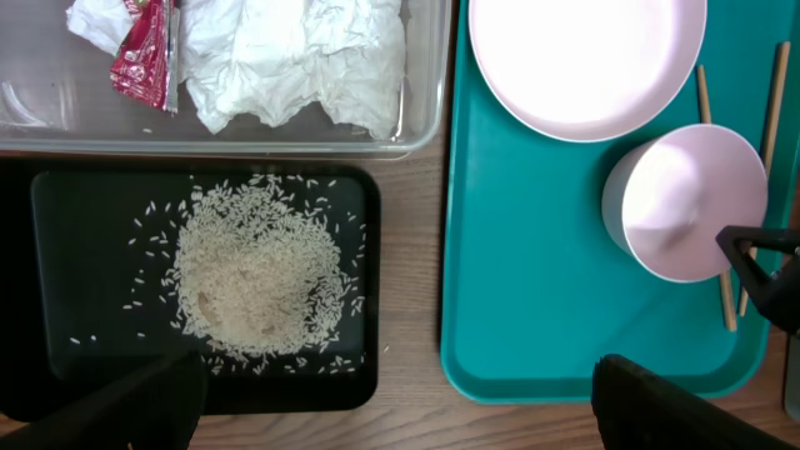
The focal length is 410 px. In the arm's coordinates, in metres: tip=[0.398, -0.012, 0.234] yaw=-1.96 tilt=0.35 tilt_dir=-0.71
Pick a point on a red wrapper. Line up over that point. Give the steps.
Red wrapper: at (145, 63)
Where the gripper would land: (367, 230)
Gap right in the picture: about -0.139 m
Gap up in the picture: about 0.114 m
Picture right, in the arm's axes = (cos(yaw), sin(yaw)) = (cos(-1.96), sin(-1.96)) = (-0.379, -0.925)
Picture up, in the arm's axes = (-sin(yaw), cos(yaw)) = (0.925, -0.379)
Move = gap right * picture right + gap up * picture up = -0.139 * (-0.379, -0.925) + 0.114 * (0.925, -0.379) = (0.158, 0.085) m
Target = tip + move = (0.398, -0.012) + (0.158, 0.085) = (0.556, 0.073) m
Distance to move = sqrt(0.158^2 + 0.085^2) = 0.179 m
Already lined up (within 0.02 m)? 0.179 >= 0.02, so no
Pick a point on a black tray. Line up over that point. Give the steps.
Black tray: at (90, 193)
Where the gripper would land: (367, 230)
Gap right in the picture: about -0.208 m
Gap up in the picture: about 0.031 m
Picture right, in the arm's axes = (cos(yaw), sin(yaw)) = (cos(-1.96), sin(-1.96)) = (-0.379, -0.925)
Picture up, in the arm's axes = (-sin(yaw), cos(yaw)) = (0.925, -0.379)
Move = gap right * picture right + gap up * picture up = -0.208 * (-0.379, -0.925) + 0.031 * (0.925, -0.379) = (0.108, 0.181) m
Target = tip + move = (0.398, -0.012) + (0.108, 0.181) = (0.506, 0.169) m
Distance to move = sqrt(0.108^2 + 0.181^2) = 0.211 m
Already lined up (within 0.02 m)? 0.211 >= 0.02, so no
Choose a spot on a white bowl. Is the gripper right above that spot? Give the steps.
White bowl: at (588, 60)
Where the gripper would land: (367, 230)
Gap right in the picture: about 0.178 m
Gap up in the picture: about 0.139 m
Picture right, in the arm's axes = (cos(yaw), sin(yaw)) = (cos(-1.96), sin(-1.96)) = (-0.379, -0.925)
Picture up, in the arm's axes = (-sin(yaw), cos(yaw)) = (0.925, -0.379)
Move = gap right * picture right + gap up * picture up = 0.178 * (-0.379, -0.925) + 0.139 * (0.925, -0.379) = (0.061, -0.217) m
Target = tip + move = (0.398, -0.012) + (0.061, -0.217) = (0.459, -0.229) m
Distance to move = sqrt(0.061^2 + (-0.217)^2) = 0.225 m
Lined up (within 0.02 m)? 0.225 >= 0.02, so no
